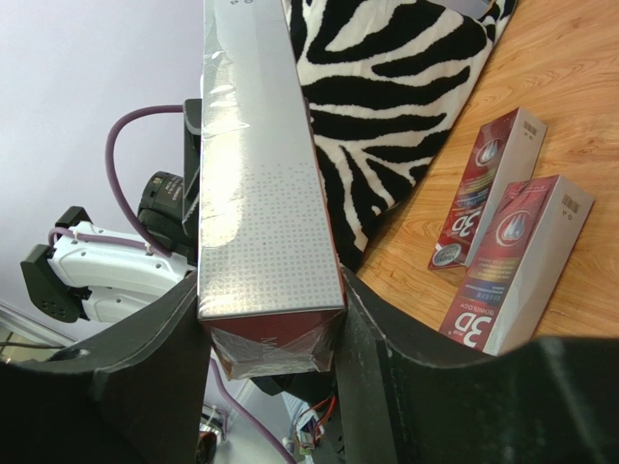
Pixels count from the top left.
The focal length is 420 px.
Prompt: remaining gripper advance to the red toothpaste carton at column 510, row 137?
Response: I'd say 264 mm.

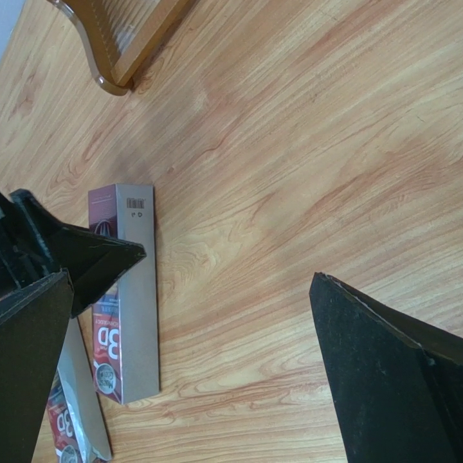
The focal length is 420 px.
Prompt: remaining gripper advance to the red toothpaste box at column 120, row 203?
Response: I'd say 170 mm.

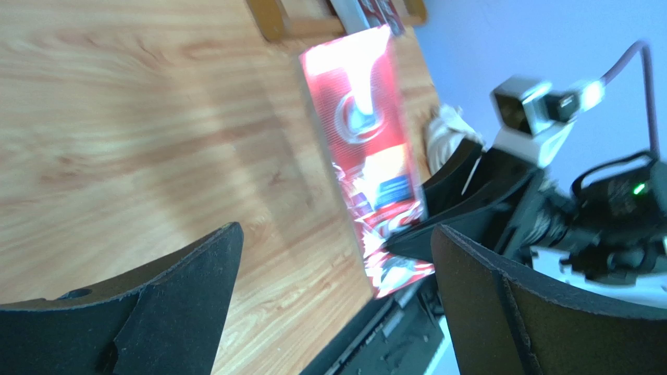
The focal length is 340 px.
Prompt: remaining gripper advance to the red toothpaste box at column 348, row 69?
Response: I'd say 111 mm.

